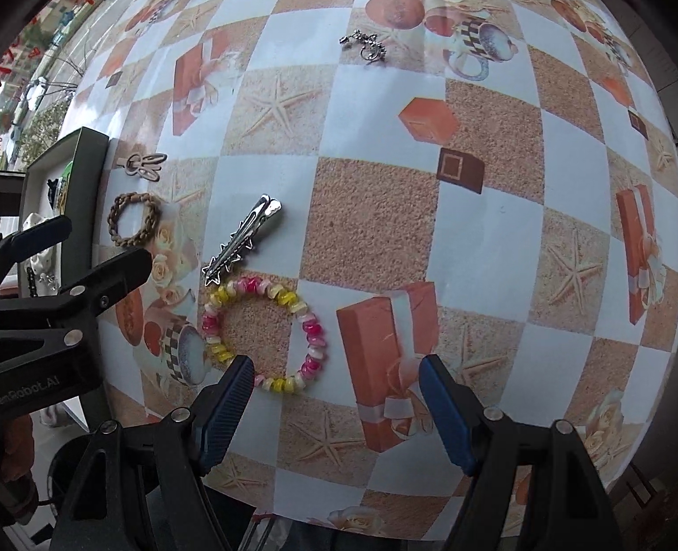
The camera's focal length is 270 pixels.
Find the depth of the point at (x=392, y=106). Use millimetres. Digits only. 128
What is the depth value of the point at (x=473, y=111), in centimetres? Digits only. 12.1
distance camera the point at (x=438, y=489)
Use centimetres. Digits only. 13.7
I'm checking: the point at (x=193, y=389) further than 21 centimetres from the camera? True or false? false
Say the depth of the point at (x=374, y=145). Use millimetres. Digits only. 132
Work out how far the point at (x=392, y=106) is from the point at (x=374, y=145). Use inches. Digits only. 1.1
